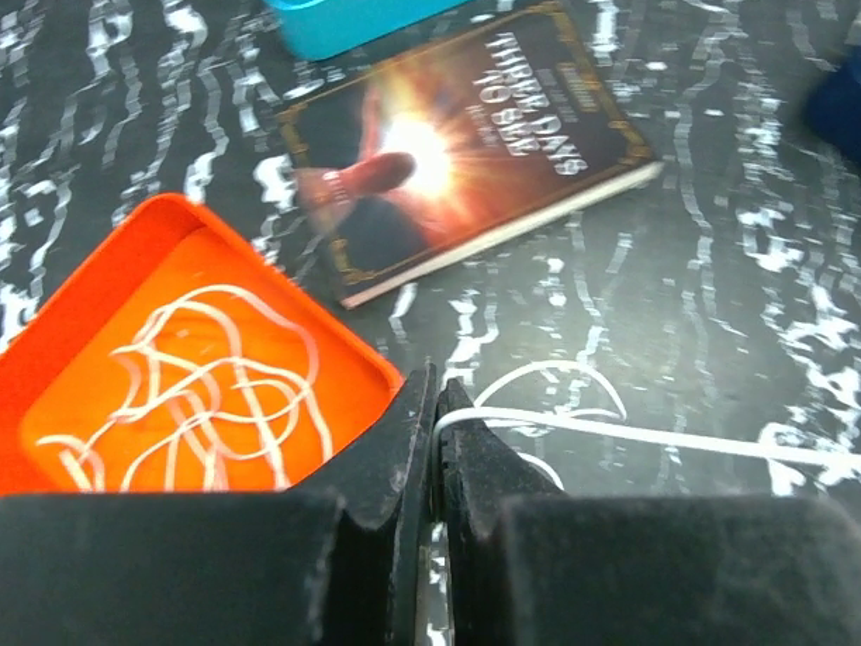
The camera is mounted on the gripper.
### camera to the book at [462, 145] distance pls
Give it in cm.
Estimated at 38.2 centimeters.

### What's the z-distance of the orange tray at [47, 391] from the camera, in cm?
That's 37.2 centimeters.

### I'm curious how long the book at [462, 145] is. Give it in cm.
Best guess, 20.4 centimeters.

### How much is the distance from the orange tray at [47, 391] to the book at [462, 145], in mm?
~299 millimeters

